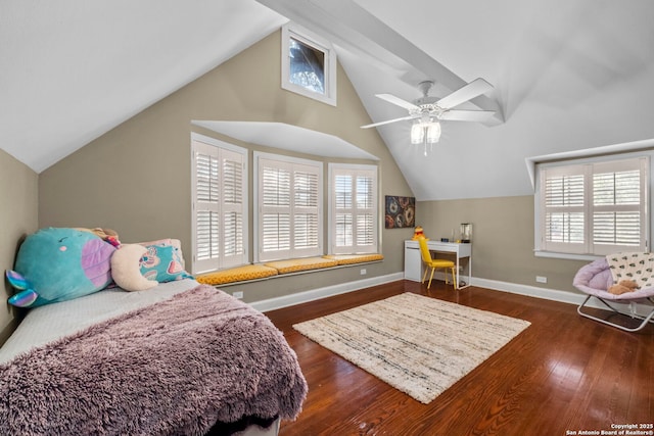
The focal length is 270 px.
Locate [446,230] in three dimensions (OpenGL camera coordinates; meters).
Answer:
(2.21, -0.23, -5.08)

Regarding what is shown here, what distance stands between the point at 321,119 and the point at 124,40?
2.53 meters

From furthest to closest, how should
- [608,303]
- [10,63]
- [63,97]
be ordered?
[608,303], [63,97], [10,63]

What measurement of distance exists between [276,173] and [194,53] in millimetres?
1942

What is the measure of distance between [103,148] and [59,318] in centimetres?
165

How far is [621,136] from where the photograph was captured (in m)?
2.96

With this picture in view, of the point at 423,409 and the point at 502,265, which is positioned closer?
the point at 423,409

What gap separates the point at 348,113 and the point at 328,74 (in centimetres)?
62

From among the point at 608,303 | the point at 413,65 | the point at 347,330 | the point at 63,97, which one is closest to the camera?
the point at 63,97

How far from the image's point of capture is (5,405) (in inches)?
30.2

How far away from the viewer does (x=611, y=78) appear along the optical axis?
8.36ft

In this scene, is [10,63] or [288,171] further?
[288,171]

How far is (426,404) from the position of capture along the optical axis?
68.1 inches

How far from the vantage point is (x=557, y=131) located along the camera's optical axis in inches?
127

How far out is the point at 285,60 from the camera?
11.1 ft

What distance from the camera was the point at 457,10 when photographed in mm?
2414

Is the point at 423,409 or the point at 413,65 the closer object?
the point at 423,409

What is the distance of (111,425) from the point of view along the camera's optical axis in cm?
87

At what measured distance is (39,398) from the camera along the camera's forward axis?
0.81m

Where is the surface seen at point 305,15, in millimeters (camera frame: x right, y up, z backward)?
(-145, 1337, -1809)

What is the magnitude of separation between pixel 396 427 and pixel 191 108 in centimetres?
324

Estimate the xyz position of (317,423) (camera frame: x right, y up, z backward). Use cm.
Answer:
(-6, -119, -158)

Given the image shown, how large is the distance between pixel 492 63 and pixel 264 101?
2500 mm
